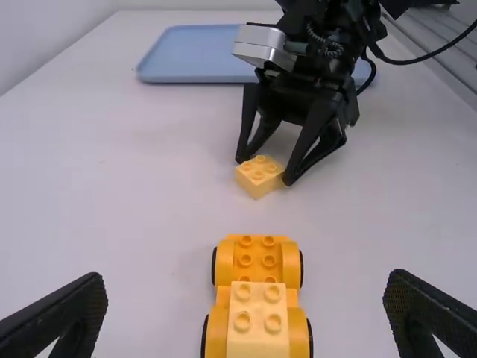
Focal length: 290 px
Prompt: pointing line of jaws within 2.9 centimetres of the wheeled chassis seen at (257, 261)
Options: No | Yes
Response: No

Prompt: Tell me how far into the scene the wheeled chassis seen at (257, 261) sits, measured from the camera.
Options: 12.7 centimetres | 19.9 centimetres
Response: 19.9 centimetres

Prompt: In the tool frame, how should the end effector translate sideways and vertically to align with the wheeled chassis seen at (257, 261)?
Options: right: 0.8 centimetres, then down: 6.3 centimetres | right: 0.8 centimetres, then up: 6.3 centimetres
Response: right: 0.8 centimetres, then down: 6.3 centimetres

